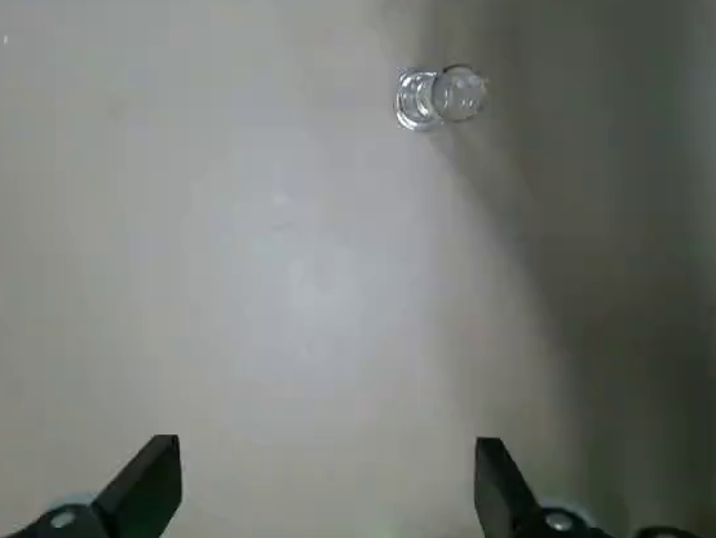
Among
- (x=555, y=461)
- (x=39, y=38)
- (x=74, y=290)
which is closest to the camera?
(x=39, y=38)

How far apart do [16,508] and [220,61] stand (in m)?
0.663

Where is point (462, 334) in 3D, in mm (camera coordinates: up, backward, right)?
(-75, -577, 120)

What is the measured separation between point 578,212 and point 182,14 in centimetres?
44.4

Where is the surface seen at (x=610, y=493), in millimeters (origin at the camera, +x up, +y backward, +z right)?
(-291, -638, 328)

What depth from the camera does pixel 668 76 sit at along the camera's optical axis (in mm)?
486

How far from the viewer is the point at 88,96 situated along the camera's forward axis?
0.511 metres

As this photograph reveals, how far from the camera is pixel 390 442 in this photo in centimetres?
62.7

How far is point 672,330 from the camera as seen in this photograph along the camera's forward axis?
22.29 inches

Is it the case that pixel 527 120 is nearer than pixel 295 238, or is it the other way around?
pixel 527 120

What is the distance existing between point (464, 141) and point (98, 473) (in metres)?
0.626

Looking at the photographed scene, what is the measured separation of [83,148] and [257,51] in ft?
0.697

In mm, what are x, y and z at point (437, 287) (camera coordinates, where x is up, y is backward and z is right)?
(-21, -560, 89)

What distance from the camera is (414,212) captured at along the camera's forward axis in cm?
53.5

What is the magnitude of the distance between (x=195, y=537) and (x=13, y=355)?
34.3cm

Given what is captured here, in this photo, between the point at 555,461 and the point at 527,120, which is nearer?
the point at 527,120

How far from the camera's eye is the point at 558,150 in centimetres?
51.1

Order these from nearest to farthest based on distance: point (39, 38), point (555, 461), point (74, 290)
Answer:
point (39, 38) < point (74, 290) < point (555, 461)

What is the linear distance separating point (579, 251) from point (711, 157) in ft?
0.511

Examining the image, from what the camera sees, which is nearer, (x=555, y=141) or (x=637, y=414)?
(x=555, y=141)

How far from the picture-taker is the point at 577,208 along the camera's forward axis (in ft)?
1.732

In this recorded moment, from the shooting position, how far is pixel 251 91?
50.4cm

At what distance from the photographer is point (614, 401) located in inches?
23.48
